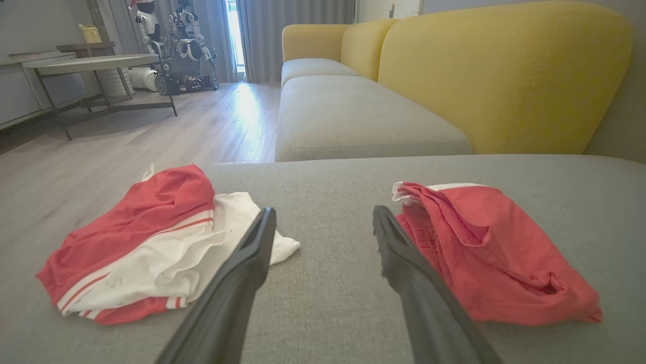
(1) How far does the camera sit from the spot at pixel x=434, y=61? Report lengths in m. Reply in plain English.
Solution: The estimated depth of the spot at pixel x=434, y=61 from the camera is 0.94 metres.
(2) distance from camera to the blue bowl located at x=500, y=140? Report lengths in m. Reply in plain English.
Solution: I don't see a blue bowl.
